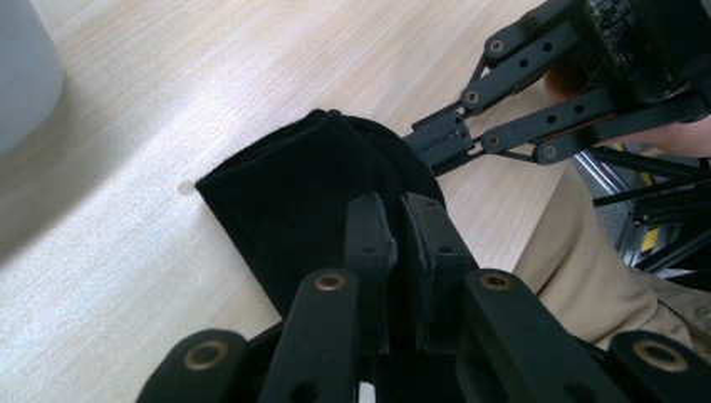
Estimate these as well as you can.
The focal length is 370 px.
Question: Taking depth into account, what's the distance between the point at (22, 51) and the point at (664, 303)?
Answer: Just about 50 cm.

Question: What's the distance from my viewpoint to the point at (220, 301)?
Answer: 14 cm, roughly.

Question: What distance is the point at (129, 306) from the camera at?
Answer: Approximately 13 cm.

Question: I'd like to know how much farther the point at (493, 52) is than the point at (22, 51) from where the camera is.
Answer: by 5 cm

